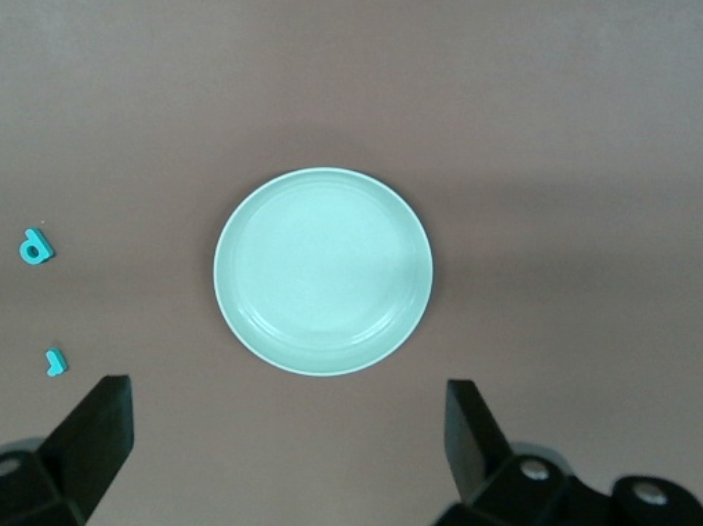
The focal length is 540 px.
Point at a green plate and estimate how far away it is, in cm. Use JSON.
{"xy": [323, 267], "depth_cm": 50.5}
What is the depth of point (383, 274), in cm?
50.6
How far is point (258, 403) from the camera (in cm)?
53.6
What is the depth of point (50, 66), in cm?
47.1
